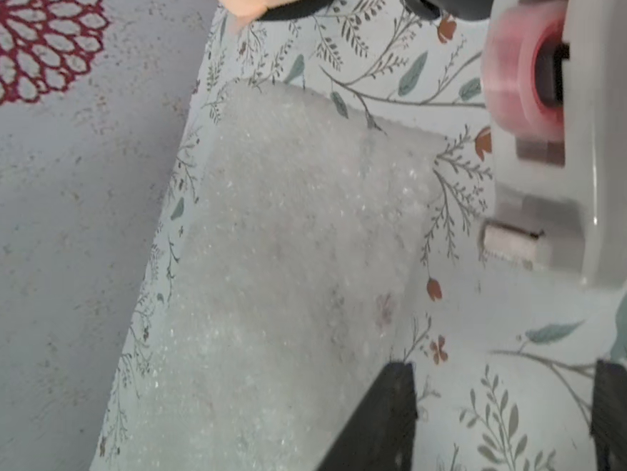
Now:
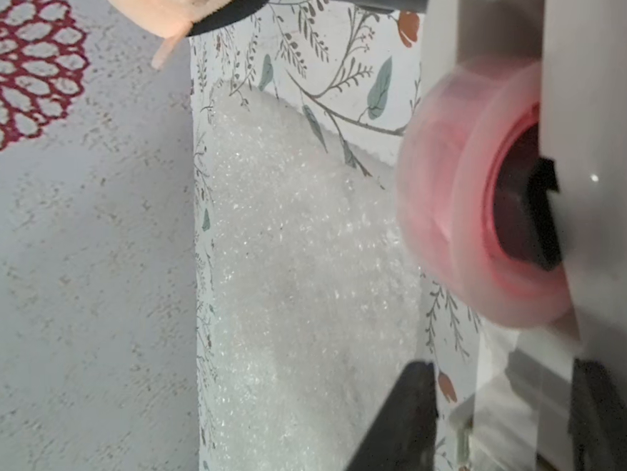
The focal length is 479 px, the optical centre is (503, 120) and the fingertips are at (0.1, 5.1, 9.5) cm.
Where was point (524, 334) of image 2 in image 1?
[533, 182]
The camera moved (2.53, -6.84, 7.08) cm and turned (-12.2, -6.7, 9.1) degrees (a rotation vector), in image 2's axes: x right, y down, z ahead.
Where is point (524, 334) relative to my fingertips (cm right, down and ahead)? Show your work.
Match in image 1: (533, 182)
Lens distortion: small
Without the rotation = (533, 182) rotated by (12.2, 6.7, -9.1) degrees = (591, 70)
Shift in y = 70 - 334 = -264 px
Pixels from centre = 70 - 120 = -50 px
Depth = (focal length · move down - pixels from centre · move ahead) / shift = (479 · (-6.84) - (-50) · 7.08) / (-264) = (-3276.36 - (-354)) / (-264) = -2922.36 / (-264) = 11.1 cm
Right of the camera ≈ 0.5 cm
Down from the camera ≈ 4.6 cm
From the fingertips = (right, down, depth) - fingertips = (0.5, 4.6, 11.1) - (0.1, 5.1, 9.5) = (0.4, -0.5, 1.6) cm
If I closed now, would that point be between the fingertips? no
